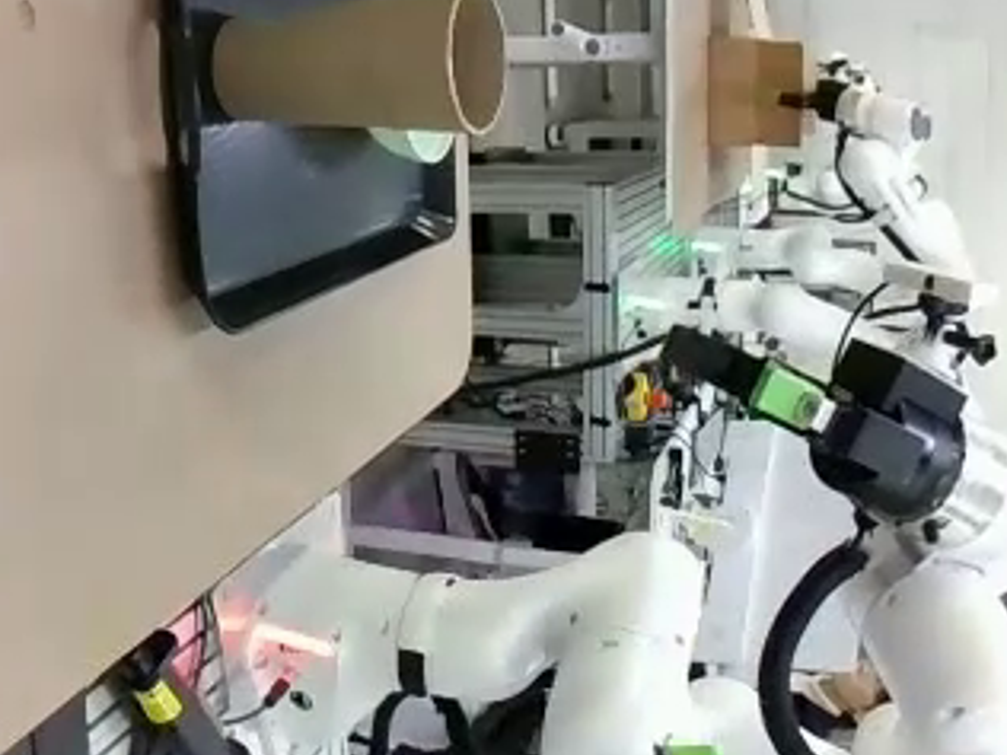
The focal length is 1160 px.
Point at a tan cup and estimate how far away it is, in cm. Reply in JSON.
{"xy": [412, 58], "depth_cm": 58.8}
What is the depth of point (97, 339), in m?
0.599
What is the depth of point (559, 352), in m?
2.752
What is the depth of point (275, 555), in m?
1.062
